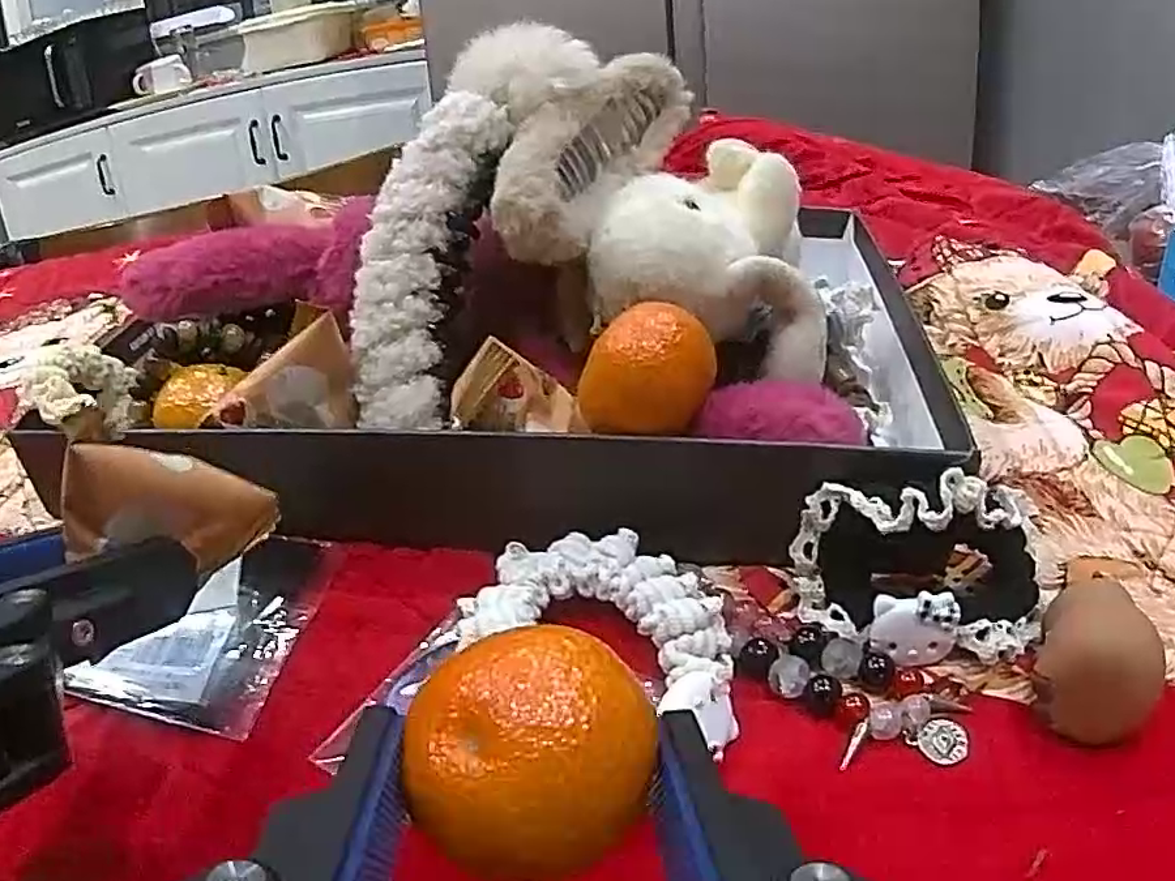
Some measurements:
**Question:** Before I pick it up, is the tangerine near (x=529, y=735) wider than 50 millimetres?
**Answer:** No

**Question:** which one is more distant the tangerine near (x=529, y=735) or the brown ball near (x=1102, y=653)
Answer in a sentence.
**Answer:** Depth comparison of the tangerine near (x=529, y=735) and the brown ball near (x=1102, y=653): the farther is the brown ball.

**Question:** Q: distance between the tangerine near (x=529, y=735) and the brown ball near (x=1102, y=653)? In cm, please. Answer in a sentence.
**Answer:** The tangerine near (x=529, y=735) and the brown ball near (x=1102, y=653) are 13.4 centimetres apart.

